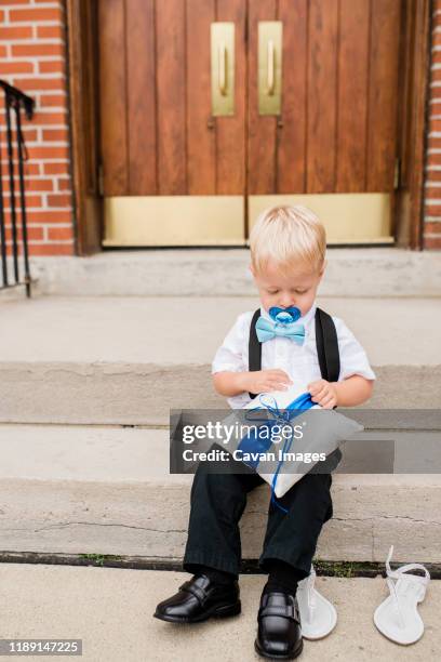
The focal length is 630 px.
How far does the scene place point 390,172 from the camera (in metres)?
3.58

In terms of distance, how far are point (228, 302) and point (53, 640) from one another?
1.99 metres

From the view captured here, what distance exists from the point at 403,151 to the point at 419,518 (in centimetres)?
238

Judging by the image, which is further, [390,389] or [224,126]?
[224,126]

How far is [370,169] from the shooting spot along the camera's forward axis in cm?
359

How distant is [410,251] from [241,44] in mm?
1477

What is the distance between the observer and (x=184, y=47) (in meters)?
3.54

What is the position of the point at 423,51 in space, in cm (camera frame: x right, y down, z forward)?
(101, -140, 315)

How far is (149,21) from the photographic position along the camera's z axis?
3.52m

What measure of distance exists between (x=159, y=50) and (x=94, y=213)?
99 centimetres

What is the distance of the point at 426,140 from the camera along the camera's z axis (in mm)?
3234

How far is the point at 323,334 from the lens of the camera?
1.57m

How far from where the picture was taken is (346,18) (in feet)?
11.3

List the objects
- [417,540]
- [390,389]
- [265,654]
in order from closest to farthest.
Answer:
[265,654], [417,540], [390,389]

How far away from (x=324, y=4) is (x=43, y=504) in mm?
3038

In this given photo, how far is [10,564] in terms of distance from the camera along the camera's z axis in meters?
1.66

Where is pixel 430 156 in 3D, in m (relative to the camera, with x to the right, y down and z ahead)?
(1.08, -0.90, 3.23)

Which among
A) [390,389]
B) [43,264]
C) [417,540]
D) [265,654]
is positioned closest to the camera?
[265,654]

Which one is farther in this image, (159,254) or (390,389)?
(159,254)

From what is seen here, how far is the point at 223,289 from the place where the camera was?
10.9 feet

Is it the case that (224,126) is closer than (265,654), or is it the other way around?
(265,654)

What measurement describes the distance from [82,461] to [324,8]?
9.41 ft

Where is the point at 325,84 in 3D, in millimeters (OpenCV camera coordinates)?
(589, -1375, 3520)
